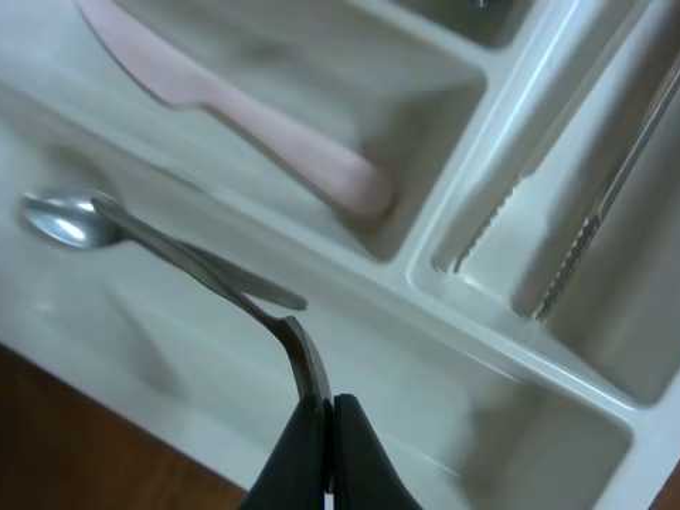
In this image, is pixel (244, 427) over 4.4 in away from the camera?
yes
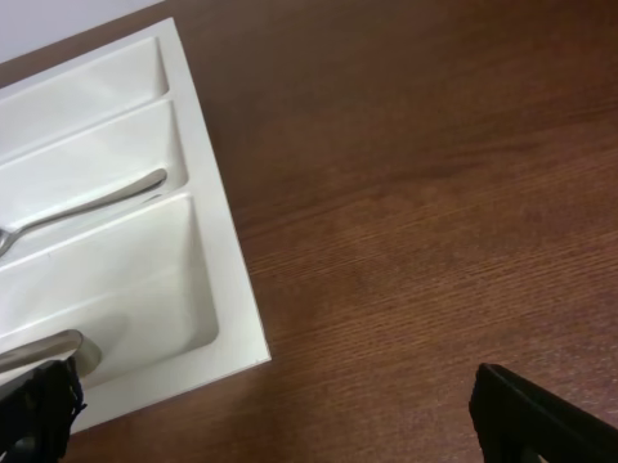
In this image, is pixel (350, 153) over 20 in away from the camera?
no
